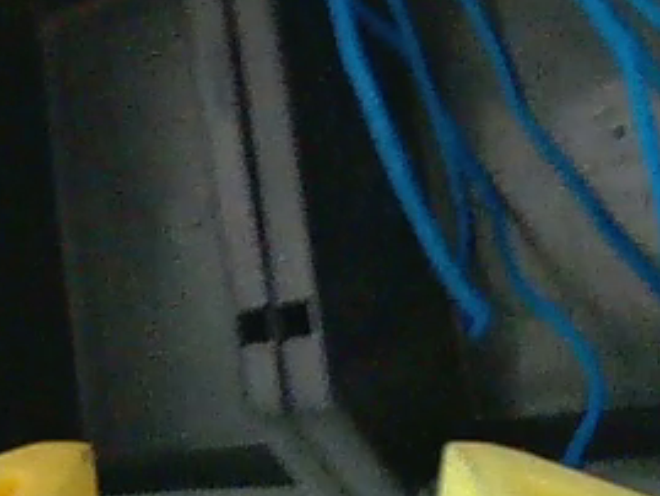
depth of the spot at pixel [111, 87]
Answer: 29.6 cm
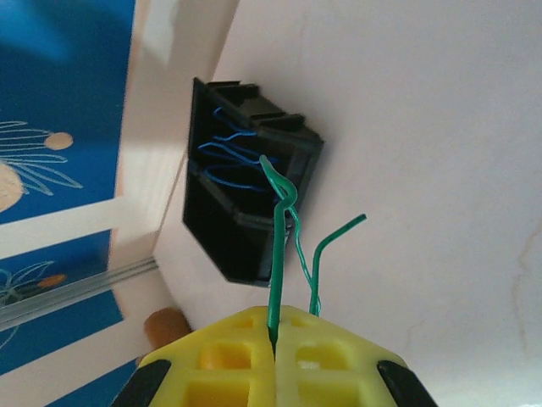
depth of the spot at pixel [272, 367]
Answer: 6.2 cm
